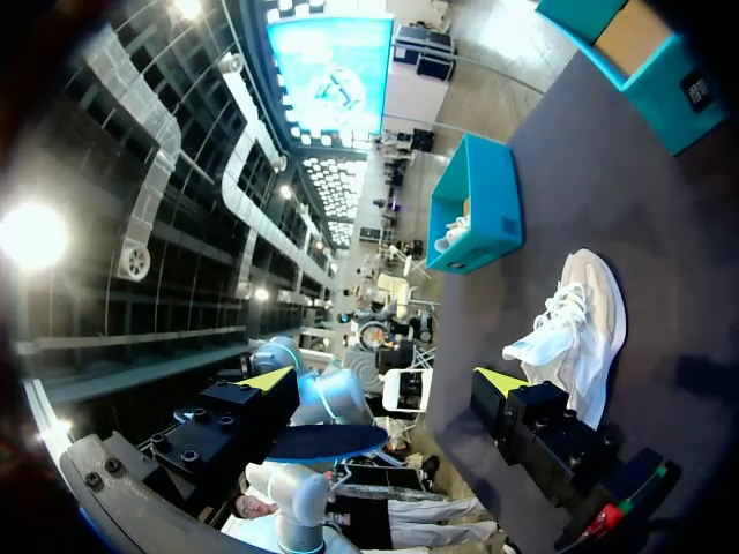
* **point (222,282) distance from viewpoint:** 4.84 m
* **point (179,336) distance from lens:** 3.54 m
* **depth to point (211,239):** 4.23 m
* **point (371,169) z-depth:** 6.59 m
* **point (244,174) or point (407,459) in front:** Point (407,459)
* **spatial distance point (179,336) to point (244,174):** 3.94 m
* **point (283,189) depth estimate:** 6.45 m
